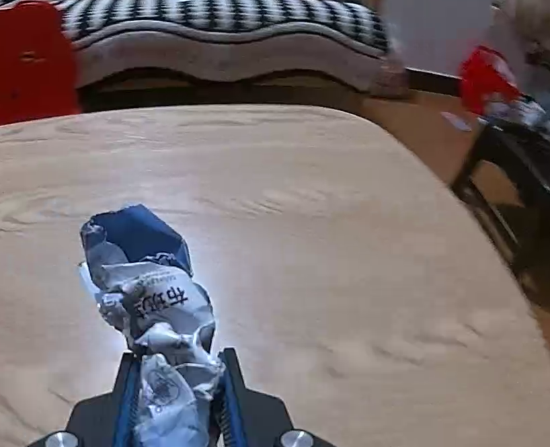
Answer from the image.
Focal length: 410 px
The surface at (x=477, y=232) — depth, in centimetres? 38.6 centimetres or so.
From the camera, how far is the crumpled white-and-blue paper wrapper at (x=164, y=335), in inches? Somewhere near 4.0 inches.
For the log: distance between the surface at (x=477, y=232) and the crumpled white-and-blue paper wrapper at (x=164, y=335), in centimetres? 37.2 centimetres
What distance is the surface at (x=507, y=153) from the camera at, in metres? It's 1.047 metres away.
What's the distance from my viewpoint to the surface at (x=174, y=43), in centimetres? Its depth is about 91.0 centimetres.
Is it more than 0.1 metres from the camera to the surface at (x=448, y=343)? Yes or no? Yes.
